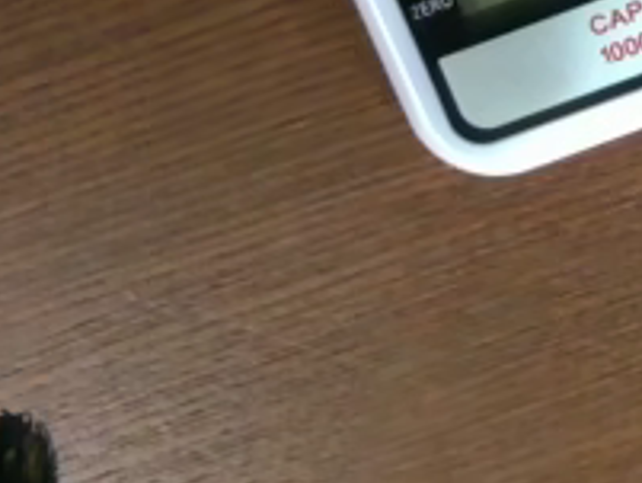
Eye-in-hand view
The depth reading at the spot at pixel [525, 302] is 17.0 centimeters.
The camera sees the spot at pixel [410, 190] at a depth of 16.8 centimeters.
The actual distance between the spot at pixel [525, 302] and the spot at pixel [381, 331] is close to 2.4 centimeters.
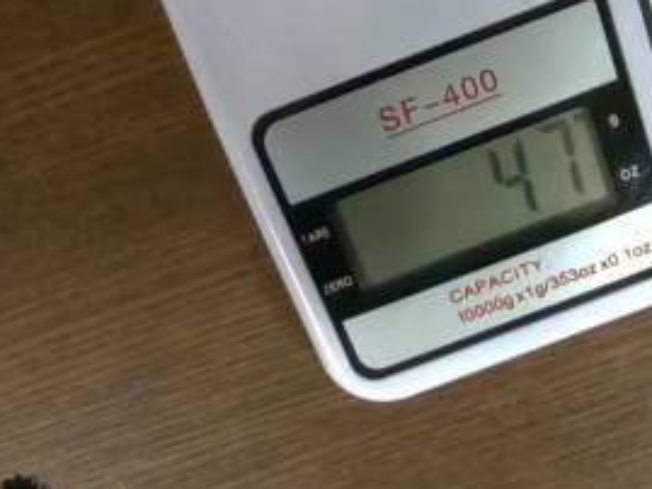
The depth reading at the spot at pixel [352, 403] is 17.6 centimeters.
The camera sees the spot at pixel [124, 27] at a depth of 17.1 centimeters.
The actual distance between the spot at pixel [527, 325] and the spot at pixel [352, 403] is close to 4.5 centimeters.
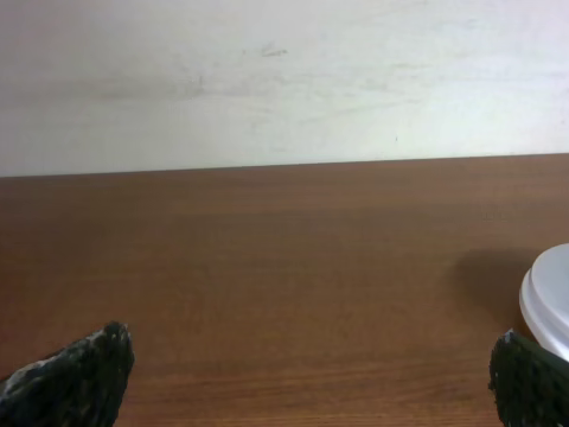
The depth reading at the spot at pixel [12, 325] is 36.5 centimeters.
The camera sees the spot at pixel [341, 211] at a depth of 48.8 centimeters.
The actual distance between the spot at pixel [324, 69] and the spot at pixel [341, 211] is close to 22.8 centimeters.
